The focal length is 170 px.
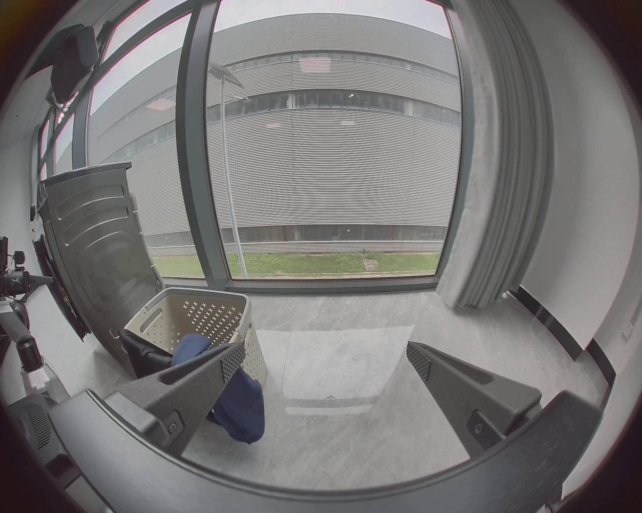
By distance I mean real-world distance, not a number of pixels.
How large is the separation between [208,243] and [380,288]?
103.9 centimetres

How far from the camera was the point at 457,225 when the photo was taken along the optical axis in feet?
2.896

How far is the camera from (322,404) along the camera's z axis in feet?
1.575

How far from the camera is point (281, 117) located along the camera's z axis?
697 millimetres

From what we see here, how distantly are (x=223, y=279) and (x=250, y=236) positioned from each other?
0.331 m

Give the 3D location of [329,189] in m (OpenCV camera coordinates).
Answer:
(0.044, -0.347, 0.867)

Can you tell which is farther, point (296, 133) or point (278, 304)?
point (278, 304)

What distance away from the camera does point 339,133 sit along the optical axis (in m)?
0.740

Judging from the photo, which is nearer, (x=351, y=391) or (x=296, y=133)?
(x=351, y=391)

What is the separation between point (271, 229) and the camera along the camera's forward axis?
0.956 m

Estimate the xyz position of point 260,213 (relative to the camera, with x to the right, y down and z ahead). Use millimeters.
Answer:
(-333, -234, 914)

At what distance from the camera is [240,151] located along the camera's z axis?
76.4cm

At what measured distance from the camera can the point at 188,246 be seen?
968mm

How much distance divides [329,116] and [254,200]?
0.578 meters

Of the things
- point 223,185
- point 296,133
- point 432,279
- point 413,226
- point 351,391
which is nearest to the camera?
point 351,391

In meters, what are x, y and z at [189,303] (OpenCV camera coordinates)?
(-0.468, 0.168, 0.514)

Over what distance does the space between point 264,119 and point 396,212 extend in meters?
0.848

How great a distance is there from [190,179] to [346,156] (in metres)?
0.769

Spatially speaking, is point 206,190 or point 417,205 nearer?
point 206,190

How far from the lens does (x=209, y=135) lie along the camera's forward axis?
0.709 m

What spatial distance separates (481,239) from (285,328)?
104.7 cm

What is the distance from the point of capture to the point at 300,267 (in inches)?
41.95

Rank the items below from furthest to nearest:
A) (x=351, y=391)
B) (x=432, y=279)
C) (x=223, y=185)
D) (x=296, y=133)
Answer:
1. (x=432, y=279)
2. (x=223, y=185)
3. (x=296, y=133)
4. (x=351, y=391)
